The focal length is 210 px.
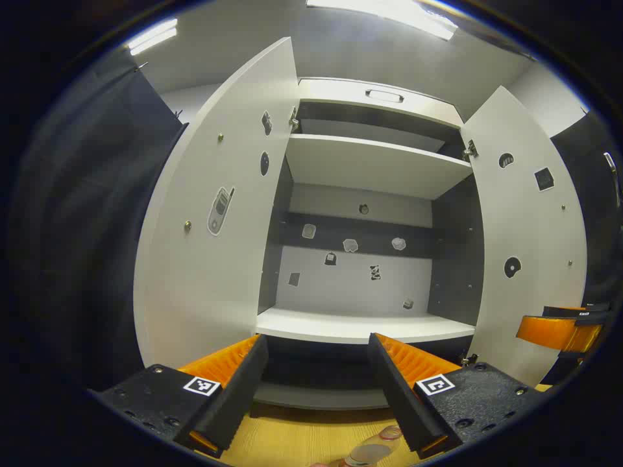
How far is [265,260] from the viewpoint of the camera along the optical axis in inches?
17.71

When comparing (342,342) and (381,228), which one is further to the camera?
(381,228)

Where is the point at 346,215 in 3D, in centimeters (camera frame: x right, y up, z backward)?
(11.2, 6.5, -64.9)

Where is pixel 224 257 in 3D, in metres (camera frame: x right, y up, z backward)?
(-0.091, -0.029, -0.203)

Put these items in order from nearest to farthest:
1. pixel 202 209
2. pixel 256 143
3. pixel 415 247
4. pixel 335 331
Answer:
pixel 202 209 → pixel 256 143 → pixel 335 331 → pixel 415 247

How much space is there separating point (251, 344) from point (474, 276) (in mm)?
497

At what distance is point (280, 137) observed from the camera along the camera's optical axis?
0.342 metres

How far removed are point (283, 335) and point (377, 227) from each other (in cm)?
46.2

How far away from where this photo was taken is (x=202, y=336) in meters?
0.151

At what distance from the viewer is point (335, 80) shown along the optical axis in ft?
1.535

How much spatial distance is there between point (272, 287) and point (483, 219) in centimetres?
57.6

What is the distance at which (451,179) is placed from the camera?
47.0 centimetres

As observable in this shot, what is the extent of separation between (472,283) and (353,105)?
60.3 centimetres

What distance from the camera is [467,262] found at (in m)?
0.411

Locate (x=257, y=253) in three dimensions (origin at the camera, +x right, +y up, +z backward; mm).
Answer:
(-83, -36, -314)

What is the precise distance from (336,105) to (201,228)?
521 mm

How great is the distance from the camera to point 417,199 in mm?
651

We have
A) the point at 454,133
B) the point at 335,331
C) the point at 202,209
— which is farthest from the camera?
the point at 454,133

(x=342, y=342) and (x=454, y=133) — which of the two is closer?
(x=342, y=342)

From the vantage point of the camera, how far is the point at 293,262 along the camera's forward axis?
62.1 centimetres

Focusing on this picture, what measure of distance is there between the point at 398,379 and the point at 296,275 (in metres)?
0.548

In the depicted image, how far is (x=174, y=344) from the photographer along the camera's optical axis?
10.9cm

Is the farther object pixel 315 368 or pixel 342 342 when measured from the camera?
pixel 315 368
